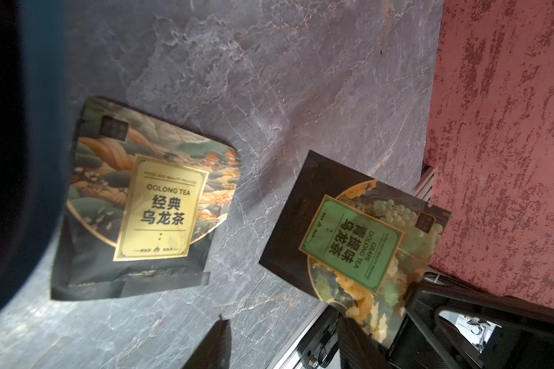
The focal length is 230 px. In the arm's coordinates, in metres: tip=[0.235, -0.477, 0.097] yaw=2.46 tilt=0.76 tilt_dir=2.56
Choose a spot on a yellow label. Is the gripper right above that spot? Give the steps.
Yellow label: pixel (145, 210)
Spot straight below the gripper: (202, 248)
Error right in the image: about -0.026 m
Error up in the image: about 0.034 m
Image right, in the arm's axes = (cos(yaw), sin(yaw)) = (cos(2.46), sin(2.46)) = (-0.777, 0.630)
Image up, in the arm's axes = (-sin(yaw), cos(yaw)) = (-0.630, -0.777)
Move = error right * image right + error up * image up = -0.026 * (-0.777, 0.630) + 0.034 * (-0.630, -0.777) = (-0.001, -0.043) m
New position = tip + move = (0.235, -0.477) + (-0.001, -0.043) = (0.234, -0.520) m
Length of the move = sqrt((-0.001)^2 + (-0.043)^2) = 0.043 m
Lined up (within 0.02 m)? 0.043 >= 0.02, so no
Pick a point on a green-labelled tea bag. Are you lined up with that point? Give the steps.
Green-labelled tea bag: pixel (352, 238)
Spot straight below the gripper: (202, 248)
Error right in the image: about 0.060 m
Error up in the image: about 0.014 m
Image right, in the arm's axes = (cos(yaw), sin(yaw)) = (cos(2.46), sin(2.46)) = (-0.777, 0.630)
Image up, in the arm's axes = (-sin(yaw), cos(yaw)) = (-0.630, -0.777)
Move = error right * image right + error up * image up = 0.060 * (-0.777, 0.630) + 0.014 * (-0.630, -0.777) = (-0.055, 0.027) m
New position = tip + move = (0.235, -0.477) + (-0.055, 0.027) = (0.180, -0.450) m
Length of the move = sqrt((-0.055)^2 + 0.027^2) = 0.061 m
Lined up (within 0.02 m)? 0.061 >= 0.02, so no
